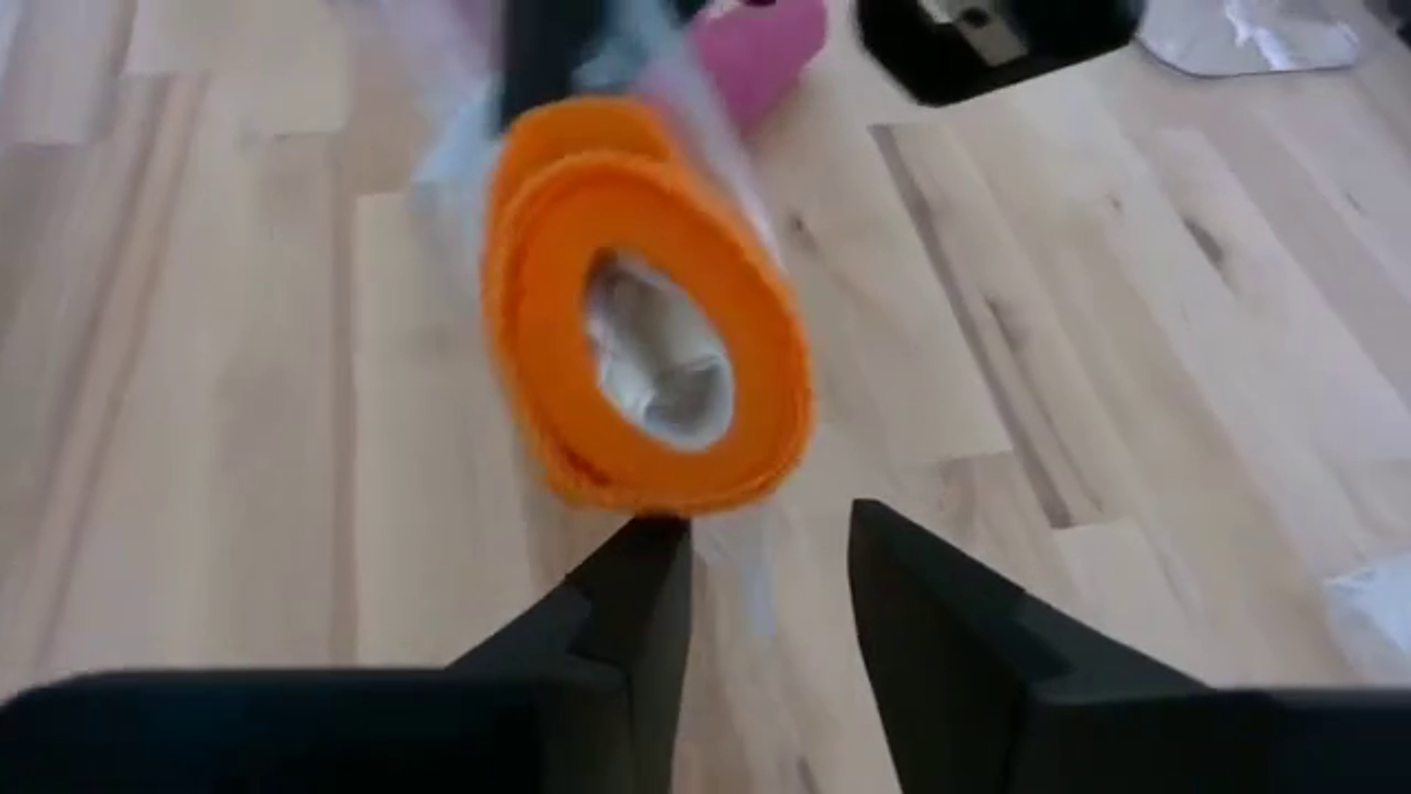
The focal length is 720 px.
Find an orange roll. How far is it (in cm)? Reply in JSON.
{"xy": [600, 190], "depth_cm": 8.6}
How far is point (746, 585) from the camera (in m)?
0.22
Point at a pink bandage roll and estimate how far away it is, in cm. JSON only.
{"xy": [757, 45], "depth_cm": 29.1}
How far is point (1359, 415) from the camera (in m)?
0.28
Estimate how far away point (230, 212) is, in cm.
26.3
